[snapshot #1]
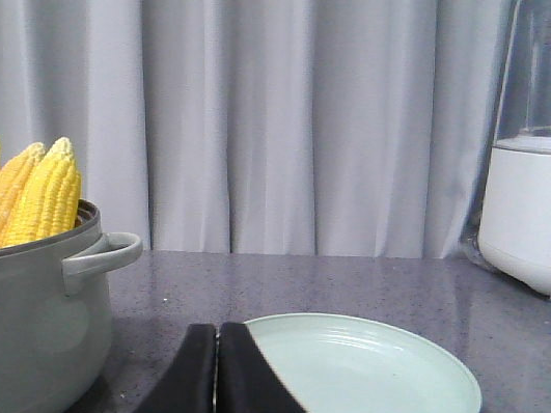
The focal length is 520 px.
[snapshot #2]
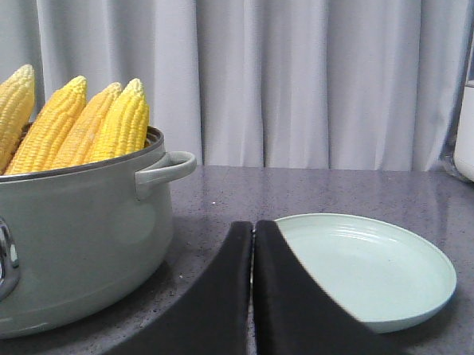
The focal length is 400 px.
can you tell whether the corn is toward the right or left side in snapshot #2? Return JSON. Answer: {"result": "left"}
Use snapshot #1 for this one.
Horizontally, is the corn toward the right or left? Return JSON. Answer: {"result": "left"}
